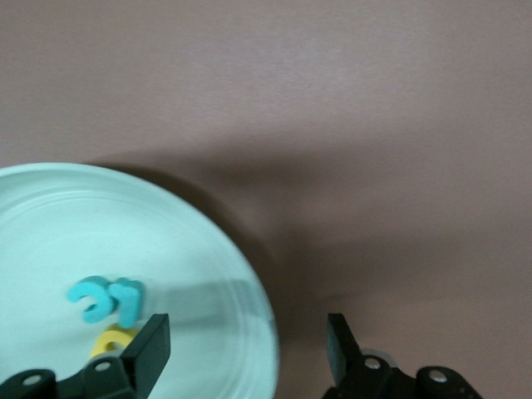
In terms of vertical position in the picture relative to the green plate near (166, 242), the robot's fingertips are further down.
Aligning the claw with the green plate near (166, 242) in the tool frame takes 4.3 cm to the left and 4.2 cm up.
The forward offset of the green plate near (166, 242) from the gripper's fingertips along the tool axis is 0.6 cm.
